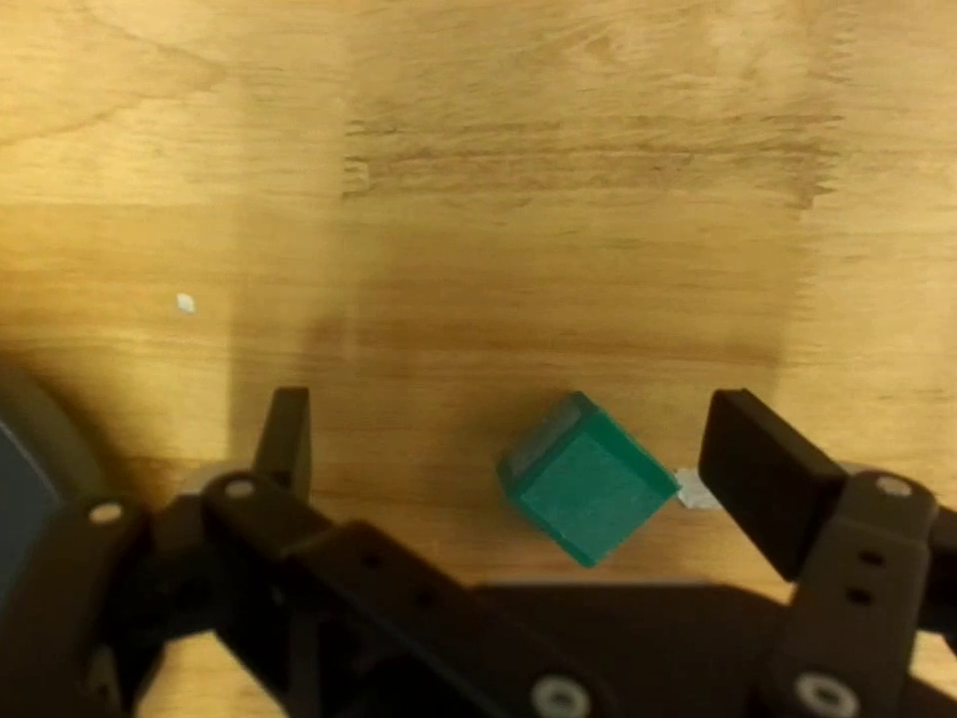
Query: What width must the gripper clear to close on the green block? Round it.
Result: 4 centimeters
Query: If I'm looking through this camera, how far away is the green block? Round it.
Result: 19 centimeters
